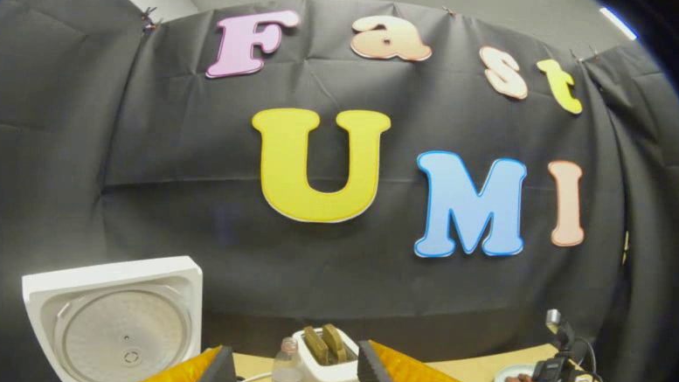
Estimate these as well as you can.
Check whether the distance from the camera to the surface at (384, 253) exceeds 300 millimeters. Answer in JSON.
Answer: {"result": true}
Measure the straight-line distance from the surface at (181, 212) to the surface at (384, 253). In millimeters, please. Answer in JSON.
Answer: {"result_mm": 589}
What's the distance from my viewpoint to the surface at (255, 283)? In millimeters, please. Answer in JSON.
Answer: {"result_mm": 705}
